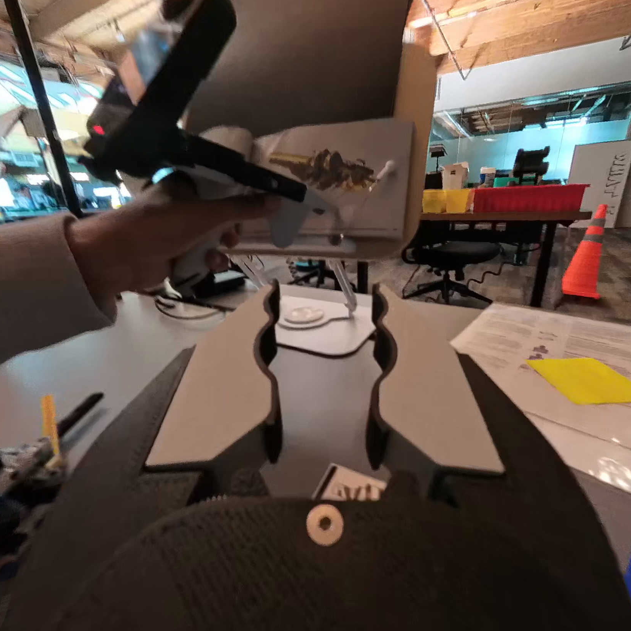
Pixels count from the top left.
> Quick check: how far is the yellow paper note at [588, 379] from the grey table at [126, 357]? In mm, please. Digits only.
523
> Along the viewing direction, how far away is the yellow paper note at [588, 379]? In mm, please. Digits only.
299
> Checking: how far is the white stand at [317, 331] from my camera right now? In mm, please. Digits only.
435
